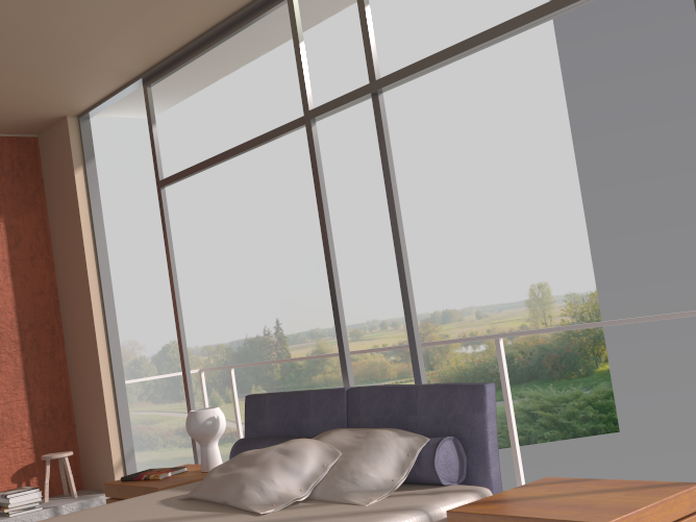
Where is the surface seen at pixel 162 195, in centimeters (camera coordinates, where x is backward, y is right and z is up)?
(-630, -128, 45)

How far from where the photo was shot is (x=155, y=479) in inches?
196

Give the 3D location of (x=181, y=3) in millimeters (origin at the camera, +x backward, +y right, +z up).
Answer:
(-5158, -929, 1436)

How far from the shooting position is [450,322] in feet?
78.5

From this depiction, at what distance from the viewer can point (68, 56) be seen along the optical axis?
225 inches

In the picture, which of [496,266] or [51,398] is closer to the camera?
[51,398]

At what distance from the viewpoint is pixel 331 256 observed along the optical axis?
4948 mm

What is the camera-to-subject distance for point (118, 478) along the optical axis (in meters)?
6.82

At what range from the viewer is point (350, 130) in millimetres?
24248

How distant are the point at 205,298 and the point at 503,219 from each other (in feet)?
26.2

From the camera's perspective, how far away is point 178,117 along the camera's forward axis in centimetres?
2415

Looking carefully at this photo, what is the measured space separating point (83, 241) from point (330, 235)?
2.75 m

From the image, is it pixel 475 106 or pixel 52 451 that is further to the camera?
pixel 475 106

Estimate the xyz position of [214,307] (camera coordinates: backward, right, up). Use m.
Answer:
(-23.78, -3.47, -1.22)

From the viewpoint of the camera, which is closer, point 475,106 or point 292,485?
point 292,485

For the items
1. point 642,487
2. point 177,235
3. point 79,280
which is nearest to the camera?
point 642,487

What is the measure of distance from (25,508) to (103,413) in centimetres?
89

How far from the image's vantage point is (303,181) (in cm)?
2410

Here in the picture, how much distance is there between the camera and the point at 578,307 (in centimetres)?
2402

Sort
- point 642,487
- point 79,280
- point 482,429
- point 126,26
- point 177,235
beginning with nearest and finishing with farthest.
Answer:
point 642,487, point 482,429, point 126,26, point 79,280, point 177,235

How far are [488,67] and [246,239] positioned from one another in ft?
25.4

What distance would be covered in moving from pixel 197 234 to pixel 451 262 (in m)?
6.63

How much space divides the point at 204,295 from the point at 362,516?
2092 cm
